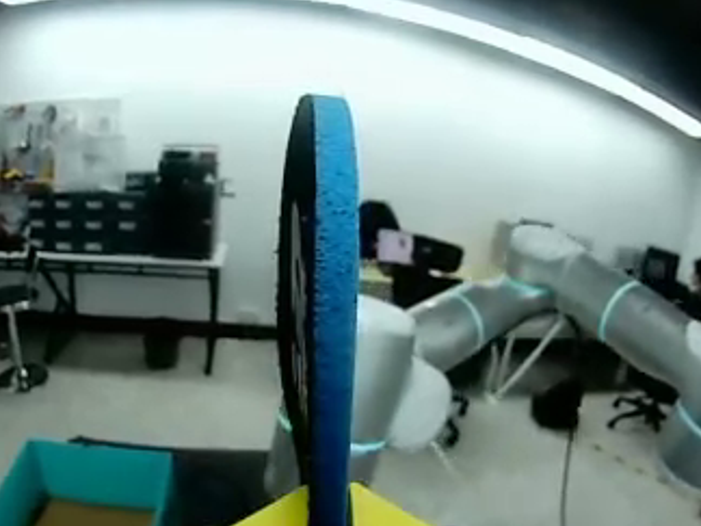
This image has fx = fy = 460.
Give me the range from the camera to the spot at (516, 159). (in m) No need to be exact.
3.44 meters
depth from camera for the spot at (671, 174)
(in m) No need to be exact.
3.82 meters
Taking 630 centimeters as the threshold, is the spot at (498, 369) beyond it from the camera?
No
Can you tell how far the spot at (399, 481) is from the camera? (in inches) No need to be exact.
79 inches
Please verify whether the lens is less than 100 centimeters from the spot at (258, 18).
No
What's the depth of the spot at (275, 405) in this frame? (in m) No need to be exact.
2.55 meters
